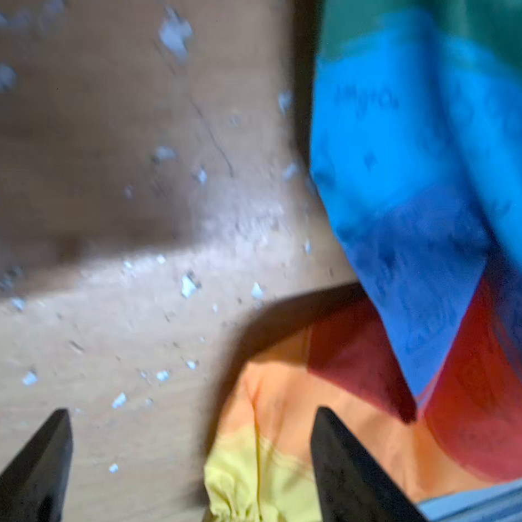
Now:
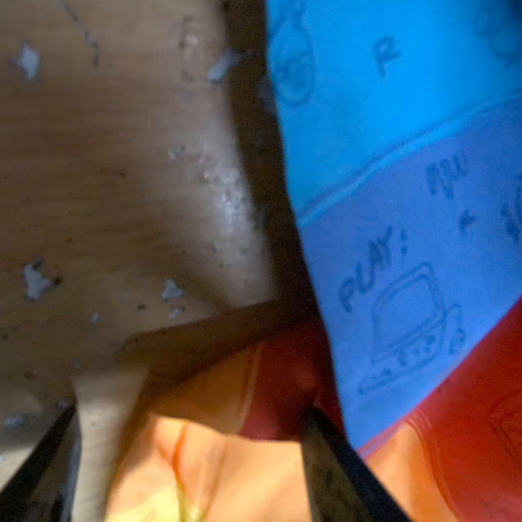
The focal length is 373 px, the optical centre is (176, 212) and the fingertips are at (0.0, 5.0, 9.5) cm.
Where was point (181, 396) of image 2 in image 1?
[262, 358]
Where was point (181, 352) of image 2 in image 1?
[260, 330]
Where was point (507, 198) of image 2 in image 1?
[450, 230]
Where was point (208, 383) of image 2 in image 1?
[280, 349]
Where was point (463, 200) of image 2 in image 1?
[424, 233]
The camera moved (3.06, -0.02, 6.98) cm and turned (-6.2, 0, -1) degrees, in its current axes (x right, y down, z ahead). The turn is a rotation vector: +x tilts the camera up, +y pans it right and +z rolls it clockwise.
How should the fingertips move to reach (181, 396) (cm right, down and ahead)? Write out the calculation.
Match in image 1: (262, 358)
Lens distortion: small
With the camera's turn undone = (262, 358) rotated by (6.2, 0, 1) degrees = (257, 315)
Parallax in y = 315 - 396 = -81 px
Pixels from centre = 315 - 212 = 103 px
Depth = (focal length * move down - pixels from centre * move ahead) / parallax = (373 * (-0.02) - 103 * 6.98) / (-81) = (-7.46 - 718.94) / (-81) = -726.4 / (-81) = 9.0 cm
Right of the camera ~ 0.1 cm
Down from the camera ~ 4.2 cm
Offset = (right, down, depth) - fingertips = (0.1, 4.2, 9.0) - (0.0, 5.0, 9.5) = (0.1, -0.8, -0.5) cm
Between the fingers? maybe
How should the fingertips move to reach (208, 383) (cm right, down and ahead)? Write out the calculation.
Match in image 1: (280, 349)
Lens distortion: small
With the camera's turn undone = (280, 349) rotated by (6.2, 0, 1) degrees = (275, 306)
Parallax in y = 306 - 383 = -77 px
Pixels from centre = 306 - 212 = 94 px
Depth = (focal length * move down - pixels from centre * move ahead) / parallax = (373 * (-0.02) - 94 * 6.98) / (-77) = (-7.46 - 656.12) / (-77) = -663.58 / (-77) = 8.6 cm
Right of the camera ~ 0.7 cm
Down from the camera ~ 3.7 cm
Offset = (right, down, depth) - fingertips = (0.7, 3.7, 8.6) - (0.0, 5.0, 9.5) = (0.7, -1.3, -0.9) cm
Between the fingers? maybe
